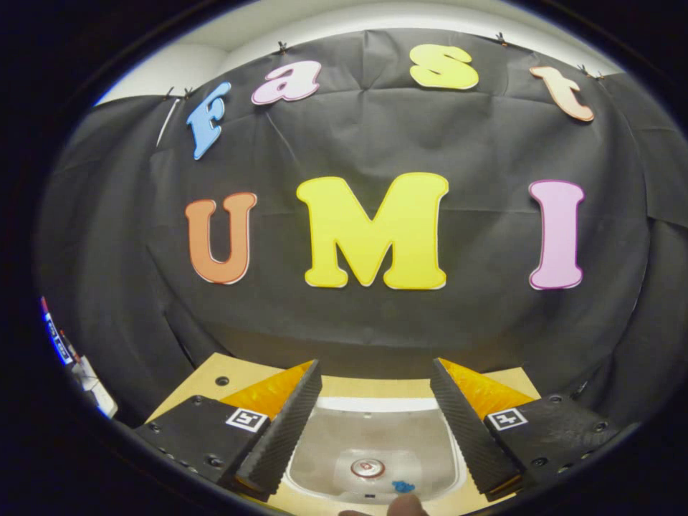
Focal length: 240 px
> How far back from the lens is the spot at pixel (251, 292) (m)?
0.617 m
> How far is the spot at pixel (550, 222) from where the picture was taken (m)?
0.358 m
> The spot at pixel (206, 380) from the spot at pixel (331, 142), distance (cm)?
90.1 cm
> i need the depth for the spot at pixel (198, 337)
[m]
0.741 m
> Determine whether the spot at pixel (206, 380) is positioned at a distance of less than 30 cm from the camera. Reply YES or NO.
NO
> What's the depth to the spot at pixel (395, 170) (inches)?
18.5 in
